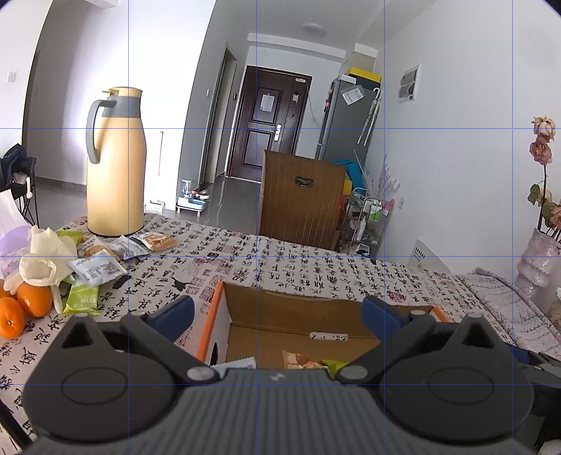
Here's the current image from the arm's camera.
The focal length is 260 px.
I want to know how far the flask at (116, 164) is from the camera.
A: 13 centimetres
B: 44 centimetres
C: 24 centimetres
B
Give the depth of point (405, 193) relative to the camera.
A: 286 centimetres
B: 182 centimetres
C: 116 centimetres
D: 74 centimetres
B
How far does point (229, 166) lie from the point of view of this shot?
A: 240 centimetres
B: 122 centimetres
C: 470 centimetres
C
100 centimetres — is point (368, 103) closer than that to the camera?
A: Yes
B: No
B
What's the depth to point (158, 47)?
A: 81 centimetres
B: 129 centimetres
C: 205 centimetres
C
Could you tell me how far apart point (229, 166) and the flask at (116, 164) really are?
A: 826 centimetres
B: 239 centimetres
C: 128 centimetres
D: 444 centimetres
D
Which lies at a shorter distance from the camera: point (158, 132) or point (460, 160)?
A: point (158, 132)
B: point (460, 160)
B
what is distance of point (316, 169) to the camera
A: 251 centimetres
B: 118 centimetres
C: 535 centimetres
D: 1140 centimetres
B
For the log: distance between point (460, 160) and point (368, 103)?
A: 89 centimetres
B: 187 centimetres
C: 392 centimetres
B
